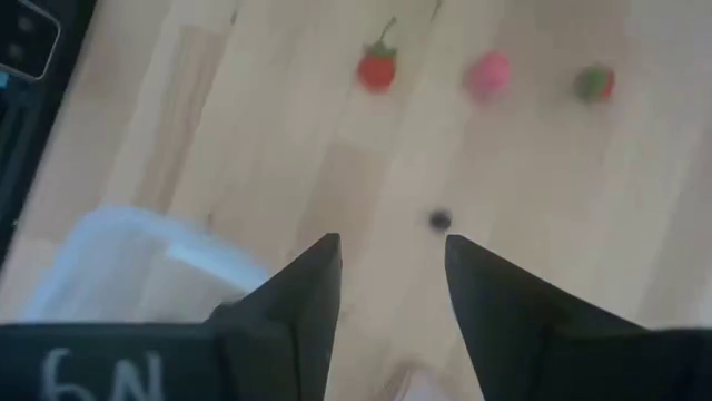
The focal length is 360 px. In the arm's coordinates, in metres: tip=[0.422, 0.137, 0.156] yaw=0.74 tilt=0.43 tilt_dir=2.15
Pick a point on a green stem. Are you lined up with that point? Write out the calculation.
Green stem: pixel (392, 22)
Spot straight below the gripper: (355, 238)
Error right in the picture ≈ 0.027 m
Error up in the picture ≈ 0.161 m
Picture right, in the arm's axes = (cos(yaw), sin(yaw)) = (cos(0.74), sin(0.74)) = (0.738, 0.674)
Picture up, in the arm's axes = (-sin(yaw), cos(yaw)) = (-0.674, 0.738)
Move = error right × picture right + error up × picture up = 0.027 × (0.738, 0.674) + 0.161 × (-0.674, 0.738) = (-0.089, 0.137) m
New position = tip + move = (0.422, 0.137) + (-0.089, 0.137) = (0.333, 0.274) m
Length of the move = √((-0.089)² + 0.137²) = 0.163 m
Lined up (within 0.02 m)? 0.163 ≥ 0.02, so no
